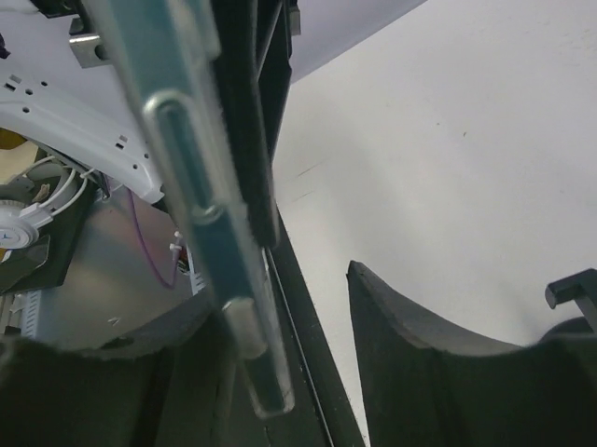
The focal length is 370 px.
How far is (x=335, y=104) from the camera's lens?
600mm

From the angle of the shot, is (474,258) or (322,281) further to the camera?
(322,281)

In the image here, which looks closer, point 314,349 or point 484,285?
point 484,285

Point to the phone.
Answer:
(201, 215)

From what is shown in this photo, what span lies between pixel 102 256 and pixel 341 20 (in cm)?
63.3

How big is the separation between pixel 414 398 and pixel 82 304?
2.285 feet

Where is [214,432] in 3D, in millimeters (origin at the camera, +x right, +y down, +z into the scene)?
(-23, 54, 95)

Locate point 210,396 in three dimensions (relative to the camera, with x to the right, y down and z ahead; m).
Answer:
(-0.023, 0.042, 0.091)

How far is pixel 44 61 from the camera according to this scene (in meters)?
0.361

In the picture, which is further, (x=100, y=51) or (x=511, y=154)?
(x=511, y=154)

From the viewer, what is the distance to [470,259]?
395mm

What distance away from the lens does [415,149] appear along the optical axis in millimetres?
492

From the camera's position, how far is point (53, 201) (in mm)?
698

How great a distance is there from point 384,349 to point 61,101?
412 mm

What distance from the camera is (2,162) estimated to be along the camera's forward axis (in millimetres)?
1685

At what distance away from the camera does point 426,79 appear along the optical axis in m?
0.544

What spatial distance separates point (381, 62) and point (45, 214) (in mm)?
677

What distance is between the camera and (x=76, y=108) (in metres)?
0.371
